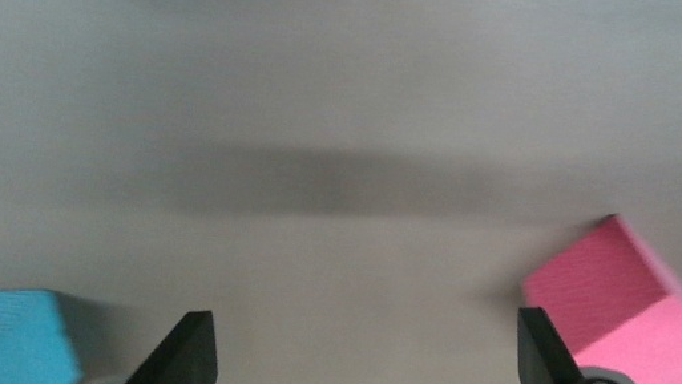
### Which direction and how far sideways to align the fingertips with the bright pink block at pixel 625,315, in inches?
It's 4.0 inches right.

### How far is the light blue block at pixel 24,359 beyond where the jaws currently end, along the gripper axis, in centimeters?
Approximately 8.9 centimeters.

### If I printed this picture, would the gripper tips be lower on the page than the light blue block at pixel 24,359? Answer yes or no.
No.

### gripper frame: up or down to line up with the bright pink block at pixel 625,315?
The gripper should go down.

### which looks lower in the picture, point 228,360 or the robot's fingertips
In the picture, point 228,360 appears lower than the robot's fingertips.

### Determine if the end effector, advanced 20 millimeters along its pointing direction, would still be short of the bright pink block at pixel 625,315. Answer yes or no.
Yes

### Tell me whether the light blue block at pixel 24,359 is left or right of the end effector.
I'm going with left.

